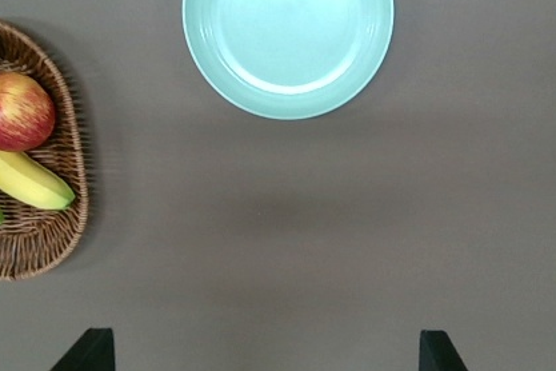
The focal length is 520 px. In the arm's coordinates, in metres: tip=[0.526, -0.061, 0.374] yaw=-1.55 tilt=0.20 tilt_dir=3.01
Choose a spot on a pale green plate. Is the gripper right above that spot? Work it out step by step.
Pale green plate: at (288, 8)
Where the gripper would land: (302, 104)
Offset right in the image ≈ -0.012 m
Offset up in the image ≈ 0.091 m
Image right, in the arm's axes = (cos(yaw), sin(yaw)) = (cos(-1.55), sin(-1.55)) = (0.021, -1.000)
Image up, in the arm's axes = (-sin(yaw), cos(yaw)) = (1.000, 0.021)
Move = offset right × image right + offset up × image up = -0.012 × (0.021, -1.000) + 0.091 × (1.000, 0.021) = (0.091, 0.014) m
New position = tip + move = (0.526, -0.061) + (0.091, 0.014) = (0.617, -0.047) m
Length of the move = √(0.091² + 0.014²) = 0.092 m
Lined up (within 0.02 m)? 0.092 ≥ 0.02, so no
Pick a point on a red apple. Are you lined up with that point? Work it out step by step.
Red apple: at (8, 110)
Where the gripper would land: (302, 104)
Offset right in the image ≈ -0.266 m
Offset up in the image ≈ 0.010 m
Image right, in the arm's axes = (cos(yaw), sin(yaw)) = (cos(-1.55), sin(-1.55)) = (0.021, -1.000)
Image up, in the arm's axes = (-sin(yaw), cos(yaw)) = (1.000, 0.021)
Move = offset right × image right + offset up × image up = -0.266 × (0.021, -1.000) + 0.010 × (1.000, 0.021) = (0.004, 0.266) m
New position = tip + move = (0.526, -0.061) + (0.004, 0.266) = (0.530, 0.205) m
Length of the move = √(0.004² + 0.266²) = 0.266 m
Lined up (within 0.02 m)? 0.266 ≥ 0.02, so no
